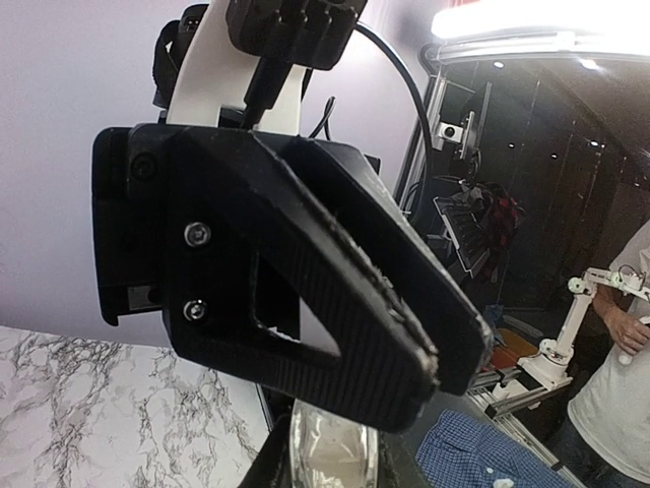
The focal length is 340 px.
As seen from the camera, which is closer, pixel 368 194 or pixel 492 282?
pixel 368 194

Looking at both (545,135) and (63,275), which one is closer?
(63,275)

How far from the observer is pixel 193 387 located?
0.563 metres

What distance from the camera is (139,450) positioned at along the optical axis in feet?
1.294

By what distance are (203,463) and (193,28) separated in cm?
52.4

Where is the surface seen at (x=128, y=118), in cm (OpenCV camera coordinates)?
(-36.3, -23.6, 51.0)

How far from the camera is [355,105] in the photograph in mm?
659

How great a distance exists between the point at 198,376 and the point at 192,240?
1.998 ft

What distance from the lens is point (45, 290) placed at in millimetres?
549

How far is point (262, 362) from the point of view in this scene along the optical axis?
0.247 feet

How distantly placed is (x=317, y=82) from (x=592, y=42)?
19.28 inches

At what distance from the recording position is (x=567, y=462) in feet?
1.793

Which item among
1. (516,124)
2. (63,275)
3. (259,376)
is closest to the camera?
(259,376)

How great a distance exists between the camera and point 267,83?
3.97 inches

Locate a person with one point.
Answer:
(620, 386)

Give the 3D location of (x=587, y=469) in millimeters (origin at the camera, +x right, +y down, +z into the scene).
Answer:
(691, 589, 613)

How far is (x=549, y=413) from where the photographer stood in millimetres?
750

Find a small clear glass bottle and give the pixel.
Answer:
[330,447]

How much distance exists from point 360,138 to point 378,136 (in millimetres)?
44
